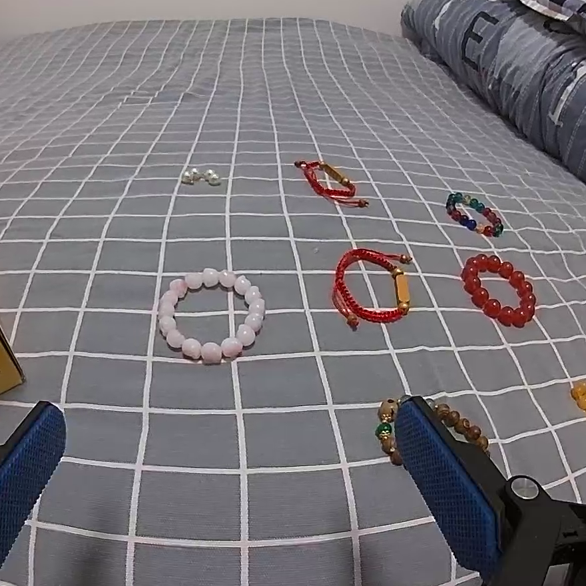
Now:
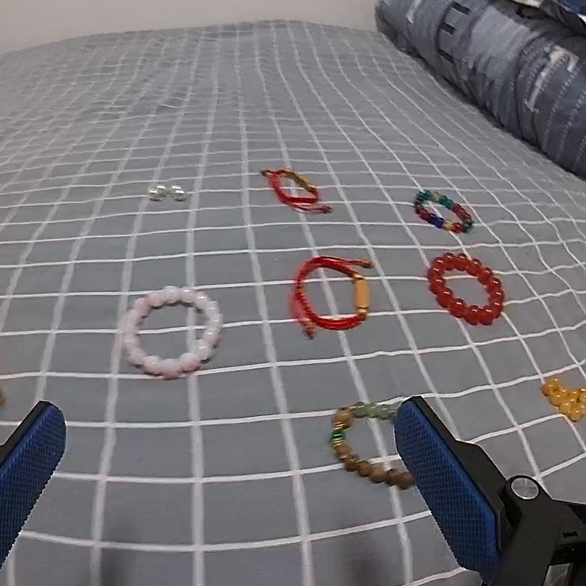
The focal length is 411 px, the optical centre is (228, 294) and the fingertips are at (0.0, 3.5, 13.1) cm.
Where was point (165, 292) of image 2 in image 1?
[204, 275]
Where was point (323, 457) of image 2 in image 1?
[371, 450]
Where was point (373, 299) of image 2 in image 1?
[412, 294]
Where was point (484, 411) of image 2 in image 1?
[519, 411]
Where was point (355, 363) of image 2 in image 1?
[397, 356]
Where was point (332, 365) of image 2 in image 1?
[376, 358]
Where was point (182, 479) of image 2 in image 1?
[226, 469]
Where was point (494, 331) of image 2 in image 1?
[526, 333]
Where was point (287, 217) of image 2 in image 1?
[324, 208]
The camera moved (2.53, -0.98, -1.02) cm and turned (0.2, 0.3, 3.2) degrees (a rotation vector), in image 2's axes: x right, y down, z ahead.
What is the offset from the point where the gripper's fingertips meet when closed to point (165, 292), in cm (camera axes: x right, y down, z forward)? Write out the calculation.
Match in image 1: (204, 275)
Lens distortion: small
With the camera's turn undone = (204, 275) rotated by (-0.2, -0.3, -3.2) degrees = (201, 278)
Disparity in x = 201 - 165 = 36 px
Pixels from centre = 201 - 228 = -27 px
Depth = (focal length * move right - pixels from centre * move ahead) / disparity = (411 * 2.53 - (-27) * (-1.02)) / 36 = (1039.83 - 27.54) / 36 = 1012.29 / 36 = 28.1 cm
Right of the camera = (x - centre x) * depth / focal length = (165 - 228) * 28.1 / 411 = -4.3 cm
Down from the camera = (y - centre y) * depth / focal length = (292 - 294) * 28.1 / 411 = -0.1 cm
From the fingertips = (right, down, depth) - fingertips = (-4.3, -0.1, 28.1) - (0.0, 3.5, 13.1) = (-4.3, -3.6, 15.0) cm
Between the fingers? no
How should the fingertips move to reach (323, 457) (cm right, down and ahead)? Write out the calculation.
Match in image 1: (371, 450)
Lens distortion: too large to triangulate
Depth: about 19.9 cm
Right of the camera: about 5.0 cm
Down from the camera: about 8.5 cm
From the fingertips = (right, down, depth) - fingertips = (5.0, 8.5, 19.9) - (0.0, 3.5, 13.1) = (5.0, 5.0, 6.8) cm
Between the fingers? no
